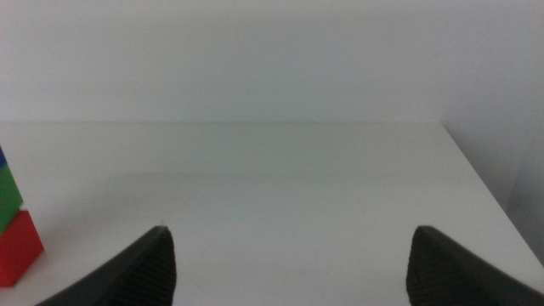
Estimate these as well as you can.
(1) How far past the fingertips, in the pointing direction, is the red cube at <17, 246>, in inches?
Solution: 7.7 inches forward.
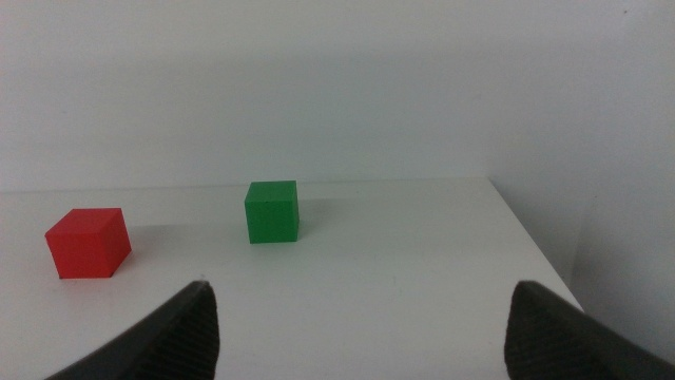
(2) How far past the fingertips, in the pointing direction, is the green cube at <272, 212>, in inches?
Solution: 14.0 inches forward.
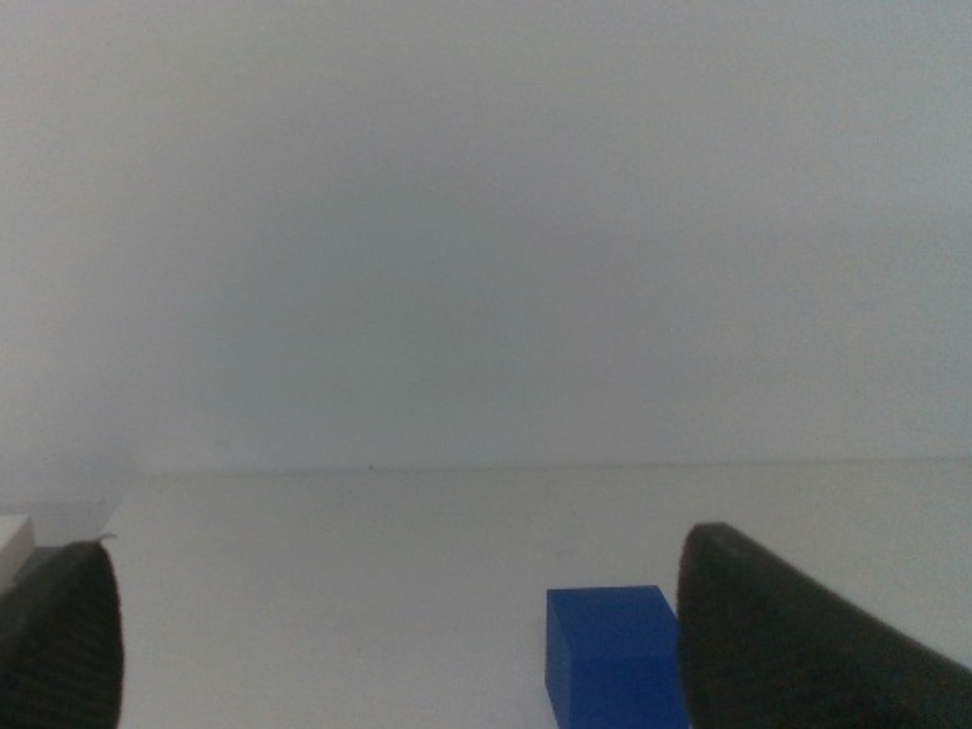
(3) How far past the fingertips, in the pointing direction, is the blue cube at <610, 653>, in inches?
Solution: 7.9 inches forward.
